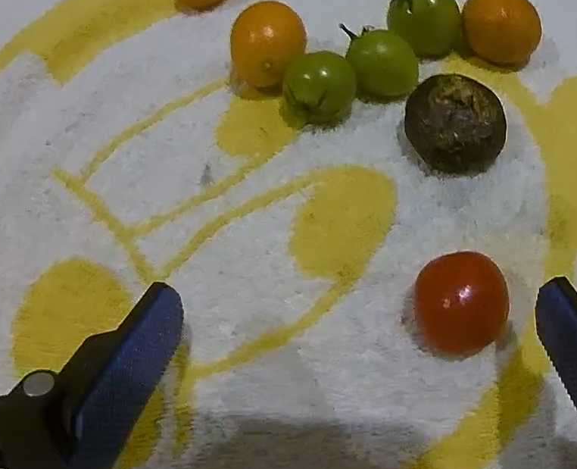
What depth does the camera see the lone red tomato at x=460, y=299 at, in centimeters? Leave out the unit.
11.7
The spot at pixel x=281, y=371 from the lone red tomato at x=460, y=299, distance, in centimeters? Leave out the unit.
5.5
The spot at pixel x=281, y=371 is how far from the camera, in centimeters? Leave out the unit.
13.3
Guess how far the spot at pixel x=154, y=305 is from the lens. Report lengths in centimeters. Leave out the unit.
11.1
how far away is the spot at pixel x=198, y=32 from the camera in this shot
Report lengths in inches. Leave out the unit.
8.9
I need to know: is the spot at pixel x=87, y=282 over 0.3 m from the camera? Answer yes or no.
No.
